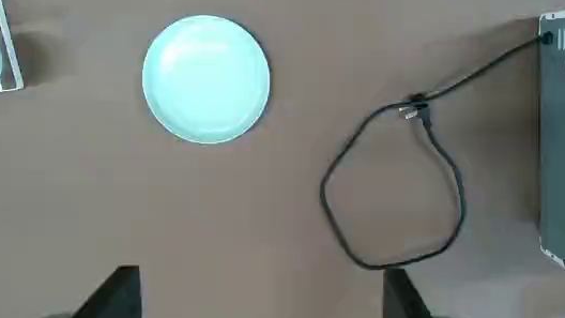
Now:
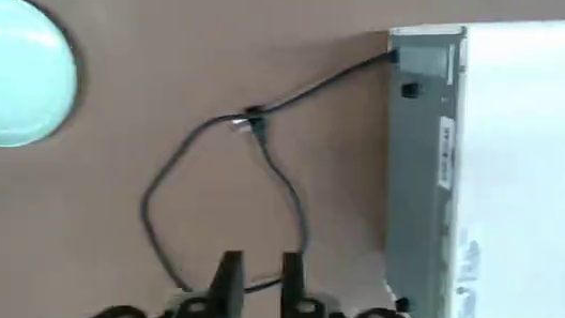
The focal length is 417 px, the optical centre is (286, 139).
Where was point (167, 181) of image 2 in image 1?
[342, 166]
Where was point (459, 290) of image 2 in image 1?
out of view
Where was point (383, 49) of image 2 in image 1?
[533, 35]
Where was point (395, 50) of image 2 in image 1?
[547, 34]
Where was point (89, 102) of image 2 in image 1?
[277, 101]
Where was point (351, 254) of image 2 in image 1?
[506, 225]
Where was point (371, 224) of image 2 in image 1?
[525, 196]
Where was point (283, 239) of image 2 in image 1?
[443, 214]
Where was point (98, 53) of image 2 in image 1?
[286, 59]
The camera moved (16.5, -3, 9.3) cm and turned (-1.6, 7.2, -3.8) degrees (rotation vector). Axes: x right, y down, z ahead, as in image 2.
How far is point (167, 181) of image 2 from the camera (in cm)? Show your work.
Same point in image 1: (342, 166)
Lens distortion: small
Corrected for the turn = (342, 166) rotated by (1.6, -7.2, 3.8) degrees = (288, 156)
Shift in x = 288 - 167 = 121 px
Pixels from centre = 288 - 286 = 2 px
Depth = (focal length · move right - pixels from centre · move ahead) / shift = (417 · 16.5 - 2 · 9.3) / 121 = (6880.5 - 18.6) / 121 = 6861.9 / 121 = 56.7 cm
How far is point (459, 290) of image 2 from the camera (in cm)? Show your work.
Same point in image 1: out of view, so can't triangulate
Estimated depth ≈ 41.2 cm
